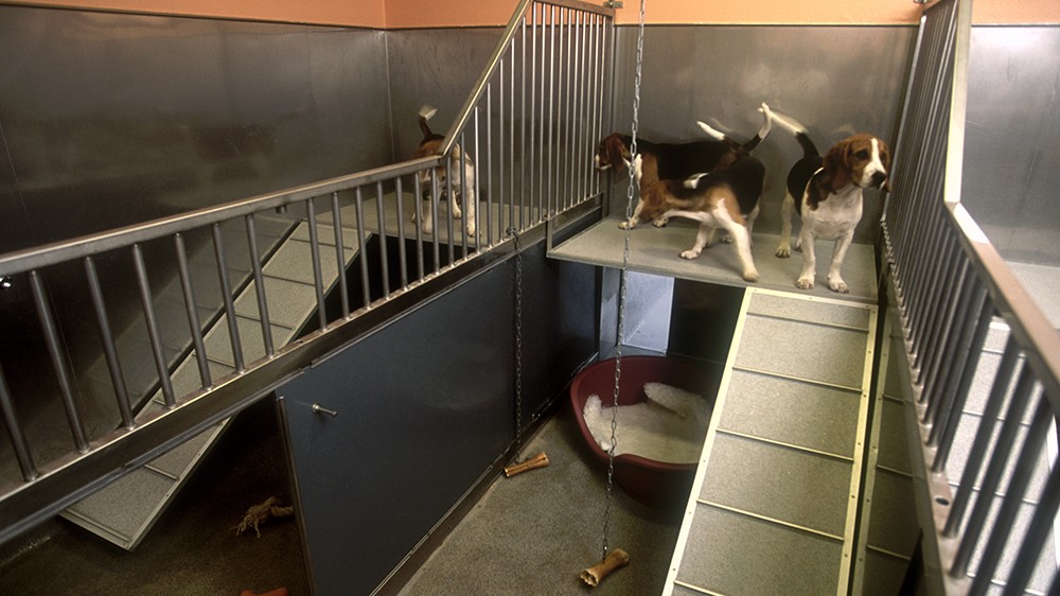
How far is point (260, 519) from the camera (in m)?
2.346
